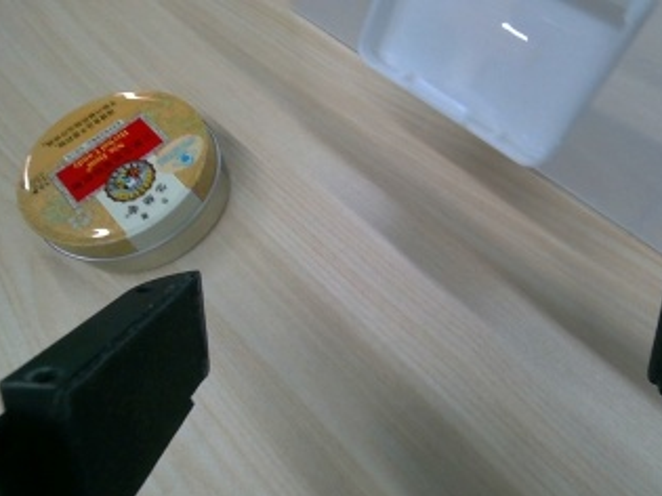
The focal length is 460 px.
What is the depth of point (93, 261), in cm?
15.9
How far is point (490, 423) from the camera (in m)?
0.140
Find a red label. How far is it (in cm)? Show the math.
Position in the image: (83, 175)
Edge pixels: (67, 188), (152, 130)
Size in pixels = sqrt((152 - 67)^2 + (188 - 130)^2) = 103 px
Actual size ≈ 3.6 cm
Distance = focal length * actual size / size in pixels = 460 * 3.6 / 103 = 16.1 cm
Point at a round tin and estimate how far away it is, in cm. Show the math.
Position in the image: (125, 188)
Edge pixels: (39, 233), (210, 135)
Size in pixels = sqrt((210 - 39)^2 + (233 - 135)^2) = 197 px
Actual size ≈ 6.6 cm
Distance = focal length * actual size / size in pixels = 460 * 6.6 / 197 = 15.4 cm
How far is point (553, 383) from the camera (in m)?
0.144
